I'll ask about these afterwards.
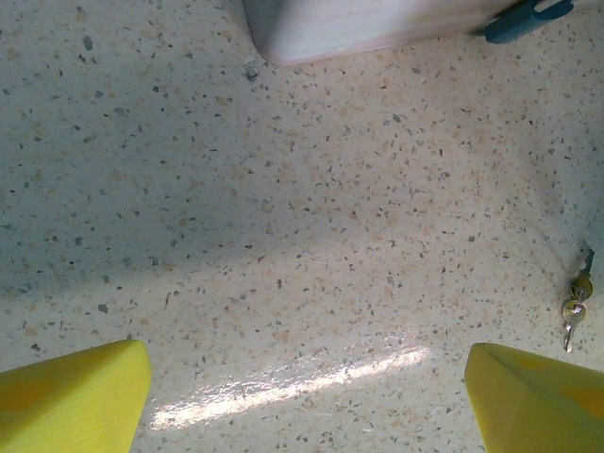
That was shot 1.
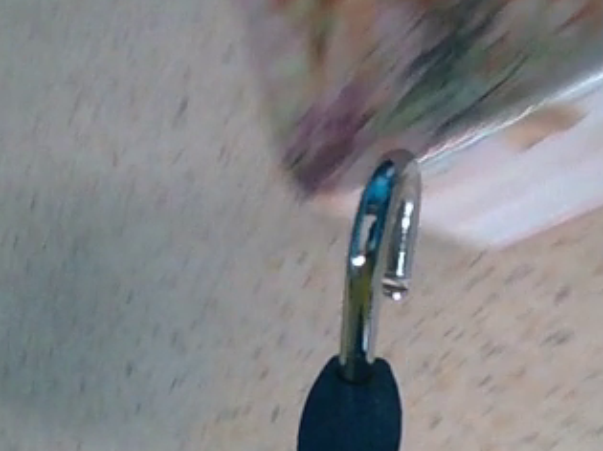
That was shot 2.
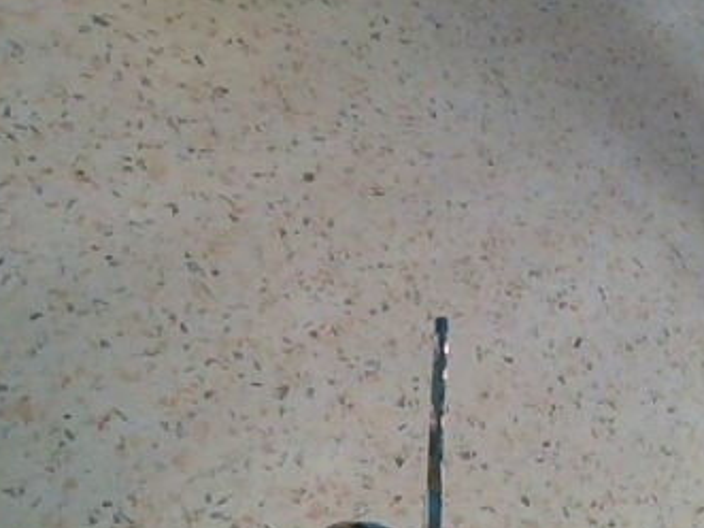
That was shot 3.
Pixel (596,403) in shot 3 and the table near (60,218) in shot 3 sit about 0.181 meters from each other.
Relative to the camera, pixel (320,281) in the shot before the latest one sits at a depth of 0.249 meters.
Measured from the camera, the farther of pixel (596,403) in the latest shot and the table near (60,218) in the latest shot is pixel (596,403) in the latest shot.
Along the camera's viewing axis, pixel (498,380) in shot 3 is 0.264 meters out.
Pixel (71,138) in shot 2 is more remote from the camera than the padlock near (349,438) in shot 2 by 0.256 meters.
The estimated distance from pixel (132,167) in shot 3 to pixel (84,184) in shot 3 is 0.015 meters.
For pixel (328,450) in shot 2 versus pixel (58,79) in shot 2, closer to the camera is pixel (328,450) in shot 2.
